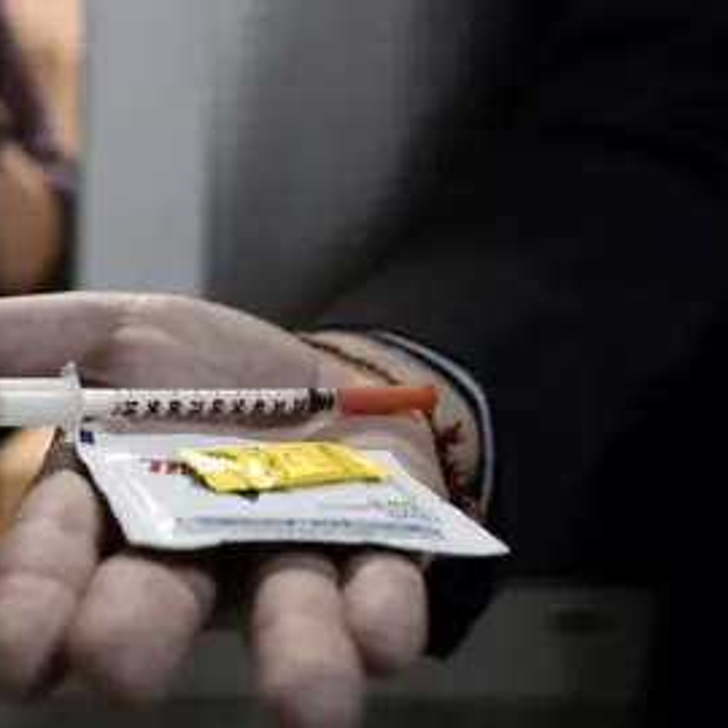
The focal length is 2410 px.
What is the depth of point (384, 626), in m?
0.563
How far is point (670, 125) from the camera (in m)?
0.864
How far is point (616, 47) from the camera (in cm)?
86.9
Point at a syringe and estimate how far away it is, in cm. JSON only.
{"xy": [184, 403], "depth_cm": 64.4}
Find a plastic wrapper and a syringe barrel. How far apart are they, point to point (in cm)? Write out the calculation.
Plastic wrapper: at (270, 510), depth ≈ 58.9 cm
Syringe barrel: at (200, 403), depth ≈ 64.5 cm
Offset in the image plane ≈ 3.0 cm
Depth offset = 64.5 - 58.9 = 5.6 cm
Straight-line distance = √(offset in the image plane² + depth offset²) = √(3.0² + 5.6²) = 6.4 cm
